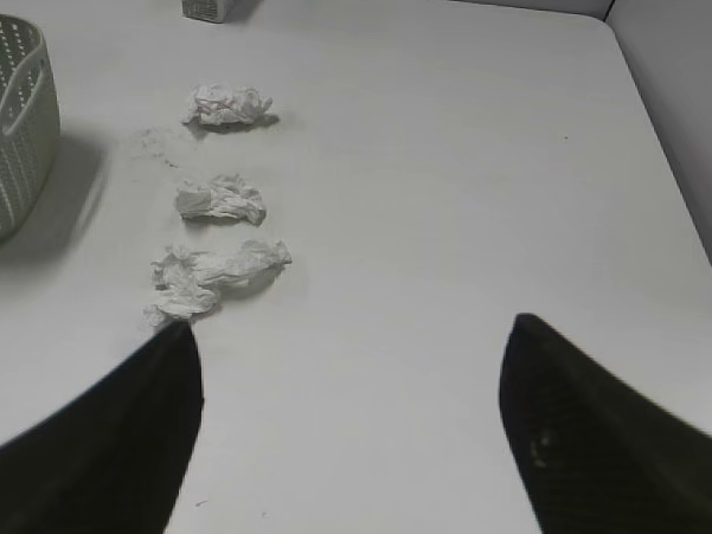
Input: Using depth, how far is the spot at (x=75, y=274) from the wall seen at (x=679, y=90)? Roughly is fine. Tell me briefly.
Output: Approximately 519 mm.
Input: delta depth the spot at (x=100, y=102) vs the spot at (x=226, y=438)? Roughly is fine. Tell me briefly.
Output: 161 mm, approximately.
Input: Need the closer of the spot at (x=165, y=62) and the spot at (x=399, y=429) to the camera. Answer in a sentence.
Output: That's the spot at (x=399, y=429).
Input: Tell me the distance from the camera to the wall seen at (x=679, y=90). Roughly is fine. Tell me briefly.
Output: Around 522 mm.
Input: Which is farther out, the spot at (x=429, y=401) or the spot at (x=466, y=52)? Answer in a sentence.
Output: The spot at (x=466, y=52) sits farther back.
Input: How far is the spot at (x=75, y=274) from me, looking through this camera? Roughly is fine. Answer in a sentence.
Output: Its depth is about 372 mm.
